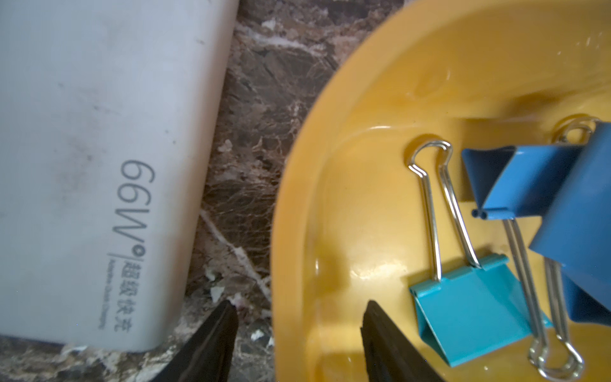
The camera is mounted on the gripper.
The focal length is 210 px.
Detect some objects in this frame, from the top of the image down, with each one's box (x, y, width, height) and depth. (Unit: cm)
white power bank: [0, 0, 238, 351]; 6.7 cm
teal binder clip: [407, 140, 125, 227]; 10.2 cm
blue binder clip: [462, 145, 121, 235]; 8.9 cm

